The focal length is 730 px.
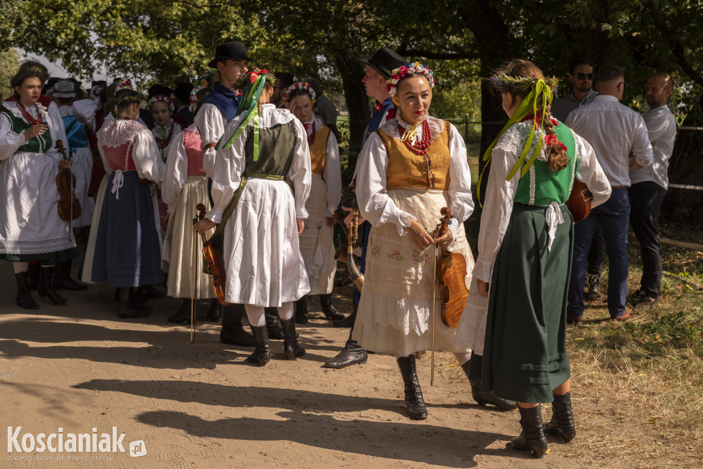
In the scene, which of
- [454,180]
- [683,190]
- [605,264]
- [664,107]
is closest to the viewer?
[454,180]

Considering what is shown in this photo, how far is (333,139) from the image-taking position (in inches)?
239

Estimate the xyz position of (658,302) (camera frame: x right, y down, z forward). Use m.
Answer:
(2.79, 0.62, 6.61)

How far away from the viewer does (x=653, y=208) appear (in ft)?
21.5

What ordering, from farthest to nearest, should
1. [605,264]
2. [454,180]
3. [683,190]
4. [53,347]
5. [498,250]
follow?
[683,190] → [605,264] → [53,347] → [454,180] → [498,250]

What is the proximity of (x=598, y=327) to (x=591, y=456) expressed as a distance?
2.50 meters

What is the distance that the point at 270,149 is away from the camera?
4977 mm

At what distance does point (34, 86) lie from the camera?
6.51 m

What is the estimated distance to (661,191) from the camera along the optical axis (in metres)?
6.52

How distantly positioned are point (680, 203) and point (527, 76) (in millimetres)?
8111

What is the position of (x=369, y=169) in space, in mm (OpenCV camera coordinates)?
(97, -363, 4043)

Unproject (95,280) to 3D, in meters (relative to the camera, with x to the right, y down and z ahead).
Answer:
(-2.30, 0.41, 6.54)

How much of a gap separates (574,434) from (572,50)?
4897 millimetres

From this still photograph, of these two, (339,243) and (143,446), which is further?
(339,243)

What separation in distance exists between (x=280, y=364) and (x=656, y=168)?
12.4 feet

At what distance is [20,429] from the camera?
13.0 ft

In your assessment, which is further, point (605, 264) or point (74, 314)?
point (605, 264)

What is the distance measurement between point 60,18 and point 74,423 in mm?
14517

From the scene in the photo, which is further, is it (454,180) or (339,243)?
(339,243)

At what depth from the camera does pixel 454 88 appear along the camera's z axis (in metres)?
25.6

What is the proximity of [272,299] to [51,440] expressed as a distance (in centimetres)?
171

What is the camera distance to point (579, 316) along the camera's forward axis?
20.2ft

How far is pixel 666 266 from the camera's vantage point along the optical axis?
8.21 metres
